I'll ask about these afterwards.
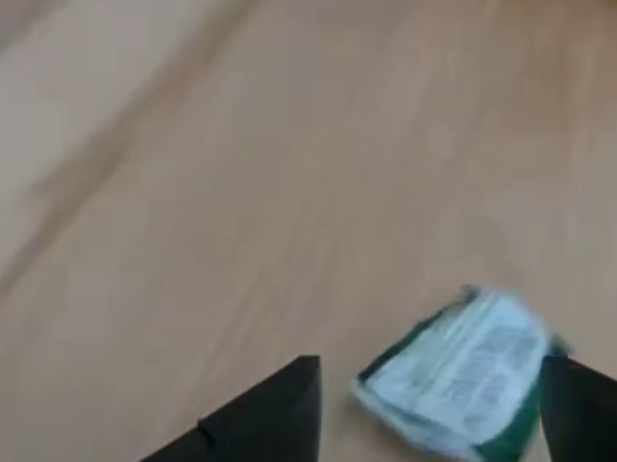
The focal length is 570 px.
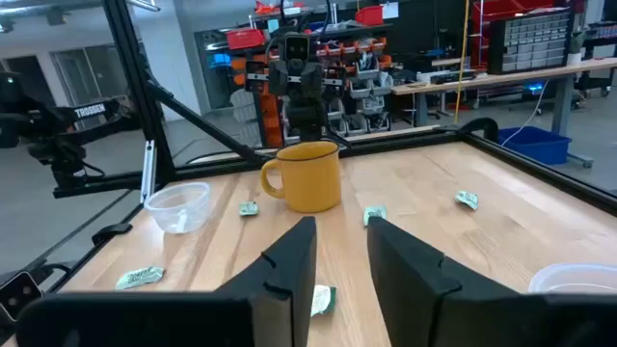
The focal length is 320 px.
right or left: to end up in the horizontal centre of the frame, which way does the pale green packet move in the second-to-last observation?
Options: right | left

left

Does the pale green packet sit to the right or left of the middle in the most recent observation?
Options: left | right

left

